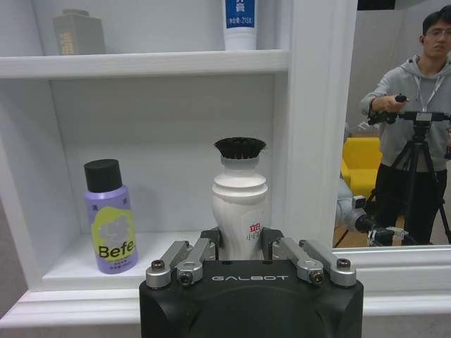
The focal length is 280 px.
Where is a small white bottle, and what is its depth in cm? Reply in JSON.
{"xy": [238, 12], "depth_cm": 25.7}
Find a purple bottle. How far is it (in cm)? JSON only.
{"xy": [107, 198], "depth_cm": 28.0}
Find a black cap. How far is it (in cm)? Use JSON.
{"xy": [102, 172], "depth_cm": 27.8}
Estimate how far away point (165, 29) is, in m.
0.30
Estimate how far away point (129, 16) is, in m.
0.30
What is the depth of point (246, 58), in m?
0.23
